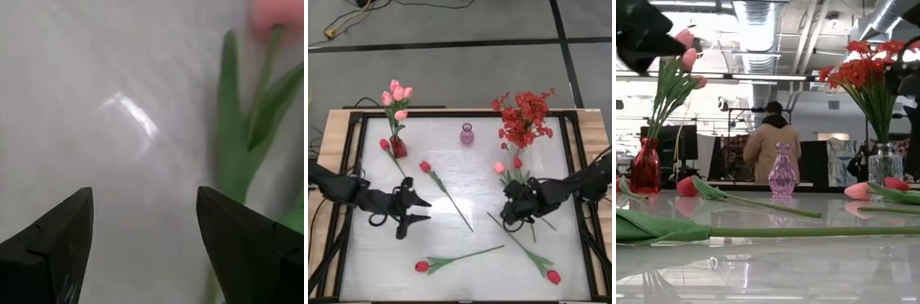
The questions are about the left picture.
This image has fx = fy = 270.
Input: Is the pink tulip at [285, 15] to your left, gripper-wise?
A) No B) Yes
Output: A
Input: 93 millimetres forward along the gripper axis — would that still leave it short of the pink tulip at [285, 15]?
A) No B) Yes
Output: A
